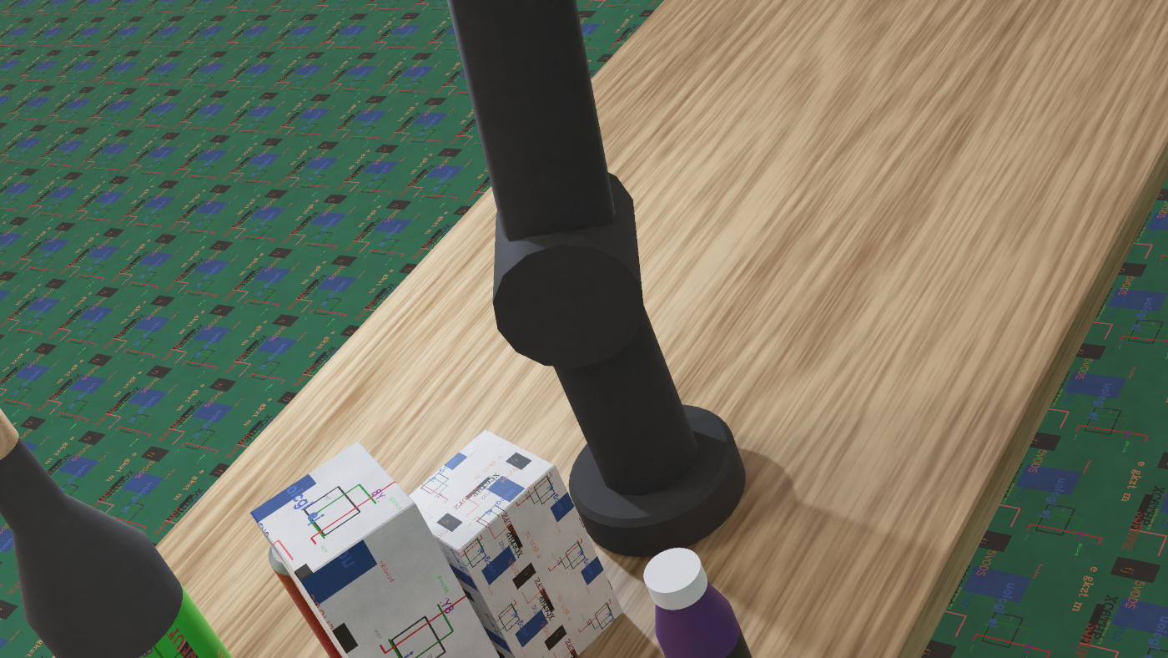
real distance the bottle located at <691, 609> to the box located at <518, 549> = 0.14 m
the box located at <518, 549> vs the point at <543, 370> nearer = the box located at <518, 549>
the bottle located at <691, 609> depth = 0.78 m
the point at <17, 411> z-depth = 2.65 m
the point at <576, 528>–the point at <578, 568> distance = 0.03 m
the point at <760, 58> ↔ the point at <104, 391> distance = 1.56 m
